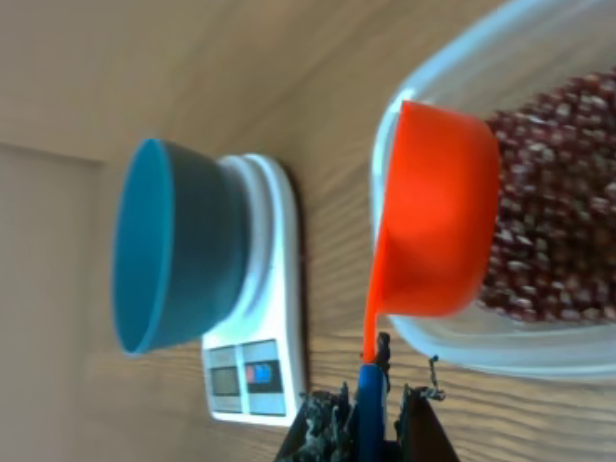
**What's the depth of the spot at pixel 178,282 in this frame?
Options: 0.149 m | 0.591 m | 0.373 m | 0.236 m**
0.373 m

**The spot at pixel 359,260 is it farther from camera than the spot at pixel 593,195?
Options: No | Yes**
Yes

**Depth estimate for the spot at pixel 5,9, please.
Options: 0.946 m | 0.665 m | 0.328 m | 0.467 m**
0.665 m

